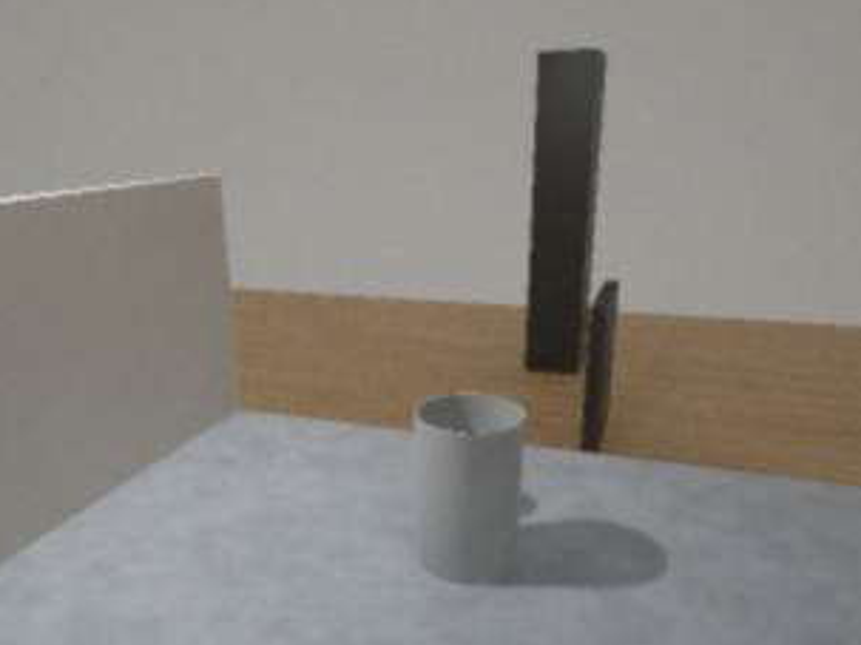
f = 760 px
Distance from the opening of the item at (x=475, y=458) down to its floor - 19.3 cm
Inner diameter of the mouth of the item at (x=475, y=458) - 12.5 cm
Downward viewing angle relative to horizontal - 14°
